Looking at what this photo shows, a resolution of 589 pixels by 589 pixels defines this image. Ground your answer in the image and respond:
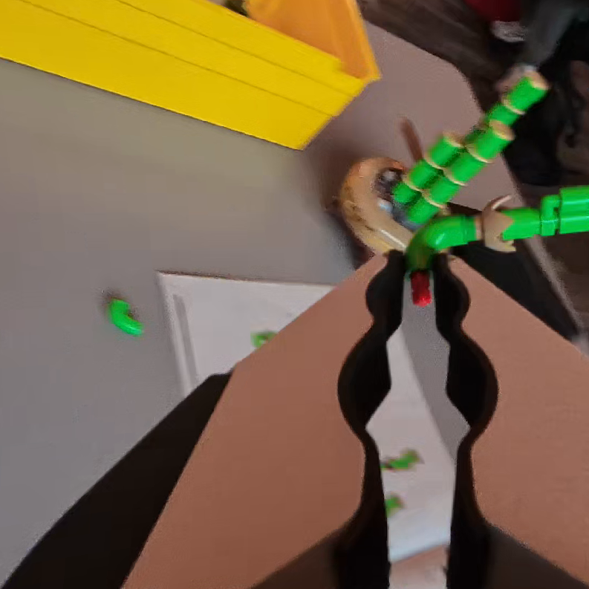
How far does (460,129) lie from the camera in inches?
28.11

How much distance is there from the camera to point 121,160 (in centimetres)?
42.6

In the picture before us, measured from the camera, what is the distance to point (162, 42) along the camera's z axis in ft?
1.363

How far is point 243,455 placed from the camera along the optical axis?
0.084 m

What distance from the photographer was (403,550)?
1.168ft

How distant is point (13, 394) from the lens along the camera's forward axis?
0.317 metres

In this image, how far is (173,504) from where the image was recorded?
7.8cm

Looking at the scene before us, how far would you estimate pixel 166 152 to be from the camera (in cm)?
45.1
